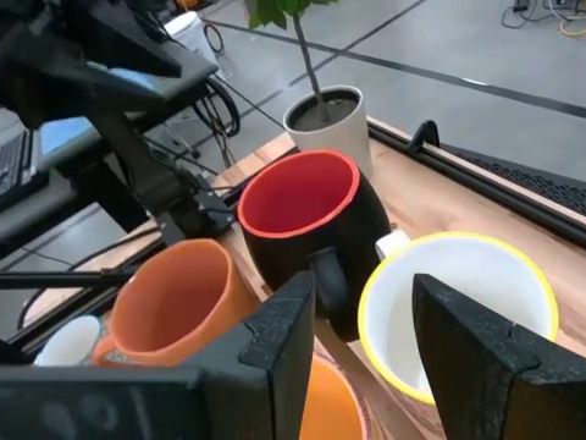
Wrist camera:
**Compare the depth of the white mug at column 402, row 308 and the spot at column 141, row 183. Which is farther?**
spot at column 141, row 183

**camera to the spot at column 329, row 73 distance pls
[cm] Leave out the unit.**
307.6

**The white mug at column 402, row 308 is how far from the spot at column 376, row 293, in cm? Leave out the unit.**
2.0

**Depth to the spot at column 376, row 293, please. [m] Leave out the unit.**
0.192

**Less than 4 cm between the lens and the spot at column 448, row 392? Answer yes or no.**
No.

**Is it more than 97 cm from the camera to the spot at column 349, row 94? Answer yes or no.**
No.

